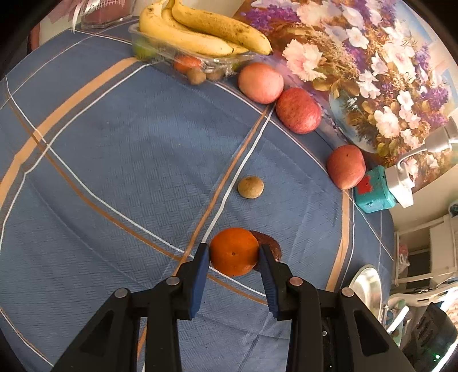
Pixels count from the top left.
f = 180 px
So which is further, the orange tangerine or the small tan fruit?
the small tan fruit
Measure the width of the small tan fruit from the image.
around 2.8 centimetres
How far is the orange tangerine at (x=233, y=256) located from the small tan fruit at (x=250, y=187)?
around 8.3 centimetres
